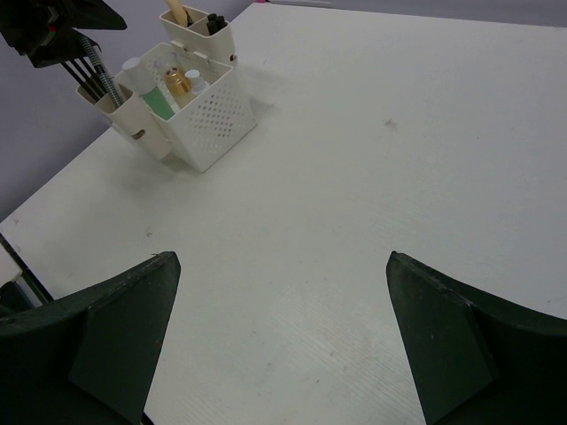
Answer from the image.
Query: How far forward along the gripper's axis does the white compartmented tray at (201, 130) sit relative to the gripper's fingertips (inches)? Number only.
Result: 12.0
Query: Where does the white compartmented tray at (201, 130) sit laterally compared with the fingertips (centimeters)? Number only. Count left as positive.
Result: 10.8
